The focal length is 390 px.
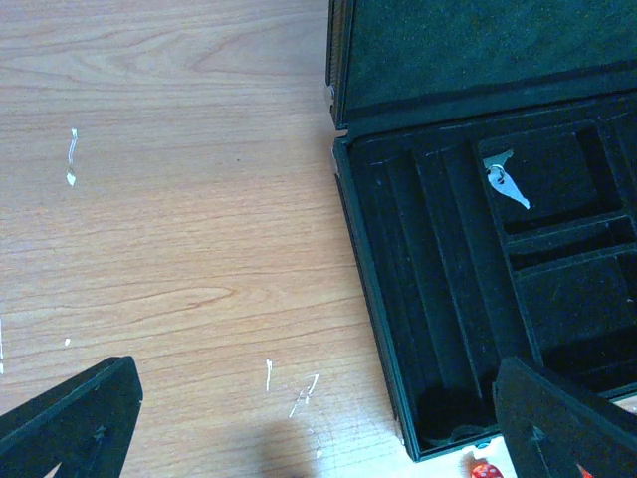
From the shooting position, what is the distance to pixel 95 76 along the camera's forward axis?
27.4cm

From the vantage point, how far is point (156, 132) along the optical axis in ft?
0.89

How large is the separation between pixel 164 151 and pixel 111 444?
224 mm

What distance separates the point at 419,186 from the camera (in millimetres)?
273

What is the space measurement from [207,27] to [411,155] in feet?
0.59

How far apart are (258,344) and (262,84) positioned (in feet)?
0.61

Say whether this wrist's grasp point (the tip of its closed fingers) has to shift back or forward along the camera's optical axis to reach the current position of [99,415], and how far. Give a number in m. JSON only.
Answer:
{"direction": "back", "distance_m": 0.017}

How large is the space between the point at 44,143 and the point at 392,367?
0.27m

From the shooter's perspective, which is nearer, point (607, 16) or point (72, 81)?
point (607, 16)

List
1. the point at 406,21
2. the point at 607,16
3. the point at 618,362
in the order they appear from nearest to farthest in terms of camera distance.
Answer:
the point at 406,21
the point at 607,16
the point at 618,362

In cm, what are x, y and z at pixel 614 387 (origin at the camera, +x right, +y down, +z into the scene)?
(18.8, 9.2, 24.2)

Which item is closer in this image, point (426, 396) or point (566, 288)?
point (426, 396)

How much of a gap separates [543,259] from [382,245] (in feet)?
0.39

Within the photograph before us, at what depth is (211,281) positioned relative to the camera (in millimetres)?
260

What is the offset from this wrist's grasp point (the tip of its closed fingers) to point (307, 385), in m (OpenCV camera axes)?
(-0.006, 0.061, 0.160)

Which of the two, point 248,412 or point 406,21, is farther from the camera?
point 248,412

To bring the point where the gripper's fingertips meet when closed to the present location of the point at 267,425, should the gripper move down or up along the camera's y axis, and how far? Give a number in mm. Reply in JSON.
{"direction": "down", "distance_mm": 84}

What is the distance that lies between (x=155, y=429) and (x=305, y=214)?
168 mm

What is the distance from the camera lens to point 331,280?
10.54 inches

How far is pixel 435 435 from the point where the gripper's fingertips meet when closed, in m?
0.17

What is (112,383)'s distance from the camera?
0.08 metres

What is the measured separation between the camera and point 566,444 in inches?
2.73

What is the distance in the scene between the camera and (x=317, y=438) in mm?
250

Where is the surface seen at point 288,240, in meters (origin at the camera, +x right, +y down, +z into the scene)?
(-0.018, 0.000, 0.269)

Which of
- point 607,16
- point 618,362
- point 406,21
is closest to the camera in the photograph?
point 406,21

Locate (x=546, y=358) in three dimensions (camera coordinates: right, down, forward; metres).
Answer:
(0.159, 0.080, 0.264)

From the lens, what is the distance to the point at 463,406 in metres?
0.25
